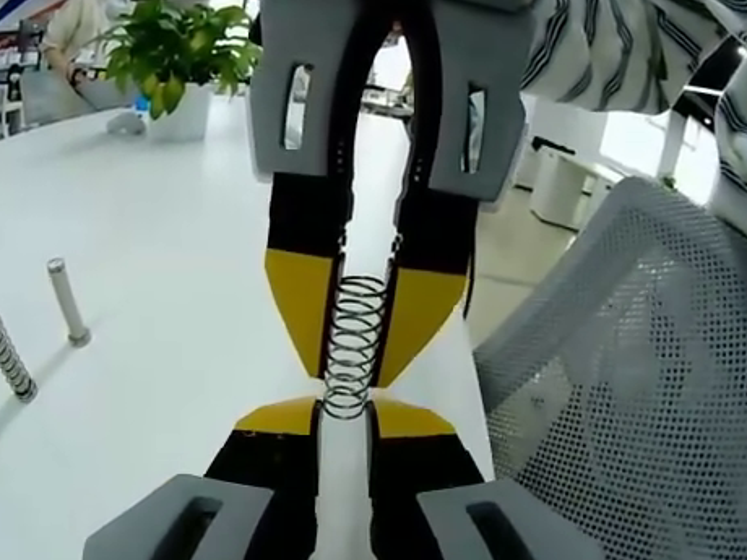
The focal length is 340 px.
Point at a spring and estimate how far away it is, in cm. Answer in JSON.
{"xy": [356, 325], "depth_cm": 10.7}
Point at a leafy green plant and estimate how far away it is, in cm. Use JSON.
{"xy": [172, 47], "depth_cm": 51.4}
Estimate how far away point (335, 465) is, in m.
0.140
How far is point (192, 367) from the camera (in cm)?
17.6
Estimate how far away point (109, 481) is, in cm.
9.8
